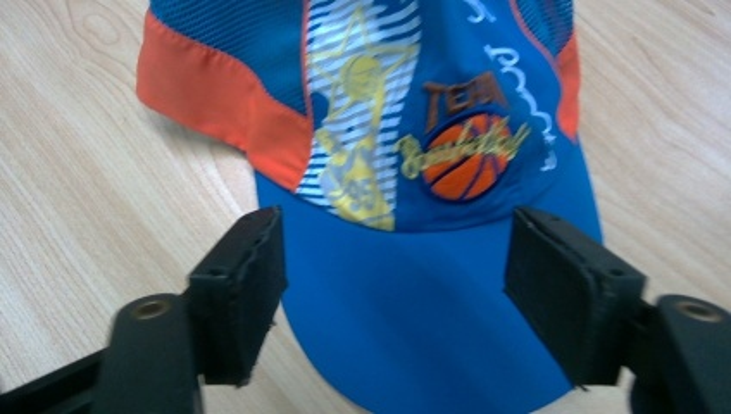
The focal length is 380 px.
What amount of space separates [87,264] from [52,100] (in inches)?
3.46

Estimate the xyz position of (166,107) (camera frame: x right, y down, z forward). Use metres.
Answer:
(-0.085, -0.043, 0.161)

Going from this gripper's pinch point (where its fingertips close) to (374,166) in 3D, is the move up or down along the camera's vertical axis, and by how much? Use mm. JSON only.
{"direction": "up", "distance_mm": 22}

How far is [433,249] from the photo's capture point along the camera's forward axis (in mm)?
162

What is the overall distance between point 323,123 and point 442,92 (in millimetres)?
47

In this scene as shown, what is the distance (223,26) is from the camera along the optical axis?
14.3 centimetres

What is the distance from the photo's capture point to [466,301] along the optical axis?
0.516 ft

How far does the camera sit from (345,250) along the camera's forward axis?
0.159 metres

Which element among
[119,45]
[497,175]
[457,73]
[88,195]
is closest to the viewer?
[457,73]

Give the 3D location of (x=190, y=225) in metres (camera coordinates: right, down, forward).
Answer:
(-0.077, 0.008, 0.167)

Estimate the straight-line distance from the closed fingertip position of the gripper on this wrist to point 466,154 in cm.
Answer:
3.4

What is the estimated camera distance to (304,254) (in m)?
0.158

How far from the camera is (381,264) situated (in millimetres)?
159

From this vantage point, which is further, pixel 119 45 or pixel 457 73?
pixel 119 45

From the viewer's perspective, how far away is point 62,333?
0.149 m

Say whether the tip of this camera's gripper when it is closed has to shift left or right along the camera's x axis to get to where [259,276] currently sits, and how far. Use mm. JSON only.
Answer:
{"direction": "left", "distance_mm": 31}

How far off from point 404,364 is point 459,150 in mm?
88

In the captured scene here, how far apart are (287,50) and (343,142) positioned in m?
0.039

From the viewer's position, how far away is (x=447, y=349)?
0.151 m

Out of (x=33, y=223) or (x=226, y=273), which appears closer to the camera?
(x=226, y=273)

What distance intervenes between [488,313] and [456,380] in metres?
0.030

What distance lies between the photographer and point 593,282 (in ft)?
0.219

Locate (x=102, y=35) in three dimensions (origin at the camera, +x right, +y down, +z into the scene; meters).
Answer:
(-0.138, -0.091, 0.197)

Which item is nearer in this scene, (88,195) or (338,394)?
(338,394)

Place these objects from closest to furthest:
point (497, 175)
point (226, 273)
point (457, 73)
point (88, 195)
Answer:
point (226, 273) < point (457, 73) < point (497, 175) < point (88, 195)

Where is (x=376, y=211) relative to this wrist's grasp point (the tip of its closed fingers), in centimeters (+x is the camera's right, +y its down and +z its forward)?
(-0.4, -0.7, 2.2)
